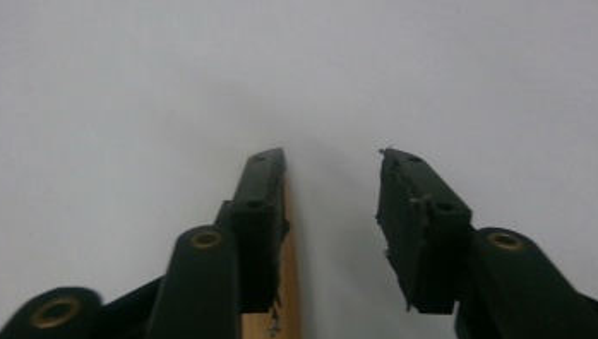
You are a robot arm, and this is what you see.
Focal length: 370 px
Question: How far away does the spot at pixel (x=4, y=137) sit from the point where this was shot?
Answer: About 17.5 centimeters from the camera.

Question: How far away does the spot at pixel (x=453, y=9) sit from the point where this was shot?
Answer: About 22.2 centimeters from the camera.

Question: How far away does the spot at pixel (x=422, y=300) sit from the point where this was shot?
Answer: About 7.9 centimeters from the camera.

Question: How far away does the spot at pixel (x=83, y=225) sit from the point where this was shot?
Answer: About 16.0 centimeters from the camera.

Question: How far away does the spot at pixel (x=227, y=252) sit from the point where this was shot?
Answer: About 6.9 centimeters from the camera.

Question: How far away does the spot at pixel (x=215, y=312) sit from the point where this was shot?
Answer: About 5.6 centimeters from the camera.

